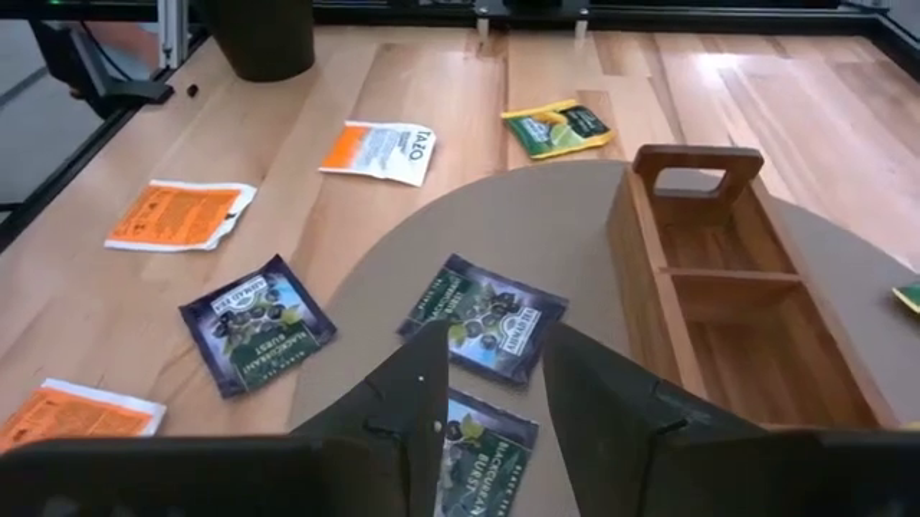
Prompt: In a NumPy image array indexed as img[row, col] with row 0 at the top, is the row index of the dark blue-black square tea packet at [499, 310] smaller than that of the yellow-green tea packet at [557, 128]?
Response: no

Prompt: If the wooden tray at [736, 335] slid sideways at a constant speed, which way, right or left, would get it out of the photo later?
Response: left

